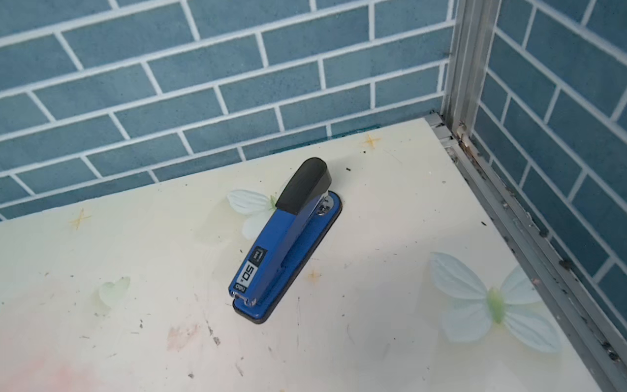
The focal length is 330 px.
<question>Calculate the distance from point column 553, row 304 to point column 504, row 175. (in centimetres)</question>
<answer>~18.6 centimetres</answer>
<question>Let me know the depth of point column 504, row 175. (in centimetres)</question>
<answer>~42.6 centimetres</answer>
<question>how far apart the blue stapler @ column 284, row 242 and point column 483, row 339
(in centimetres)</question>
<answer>~18.1 centimetres</answer>
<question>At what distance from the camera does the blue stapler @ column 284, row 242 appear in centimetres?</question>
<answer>~29.8 centimetres</answer>
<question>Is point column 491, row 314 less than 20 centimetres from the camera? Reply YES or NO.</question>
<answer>NO</answer>
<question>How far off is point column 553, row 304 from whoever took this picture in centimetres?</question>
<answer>~28.0 centimetres</answer>
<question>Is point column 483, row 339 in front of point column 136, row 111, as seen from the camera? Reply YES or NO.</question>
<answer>YES</answer>
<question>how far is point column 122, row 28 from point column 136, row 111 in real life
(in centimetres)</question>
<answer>~8.6 centimetres</answer>
